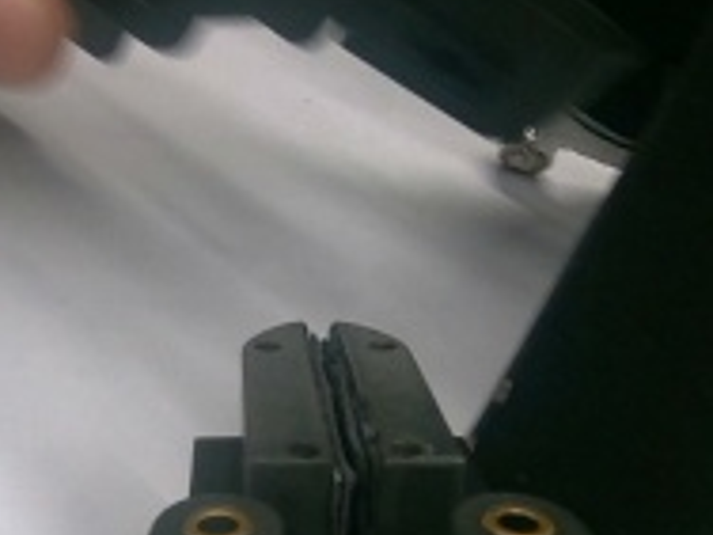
the spot at pixel (350, 385)/the spot at pixel (13, 301) closer to camera: The spot at pixel (350, 385)
the spot at pixel (548, 476) z distance from camera: 92 millimeters
the spot at pixel (441, 17) distance to camera: 137 millimeters
more distant: the spot at pixel (115, 89) or the spot at pixel (365, 36): The spot at pixel (115, 89)
camera depth of the spot at pixel (328, 282): 167 millimeters
the spot at pixel (13, 301)–the spot at pixel (441, 17) distance: 94 millimeters
